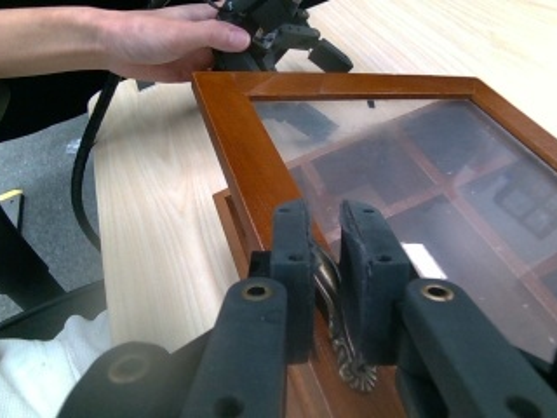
how much farther the point at (40, 39) is than the point at (258, 276) = 0.219 meters
the point at (117, 258) range from camera = 0.307 meters
point-to-point distance the point at (291, 265)–the point at (362, 361) = 0.027 meters
the point at (213, 159) depth estimate = 0.350 meters
distance from camera to the point at (291, 265) = 0.078 meters
nearest pick (the point at (9, 176), the point at (362, 361)) = the point at (362, 361)
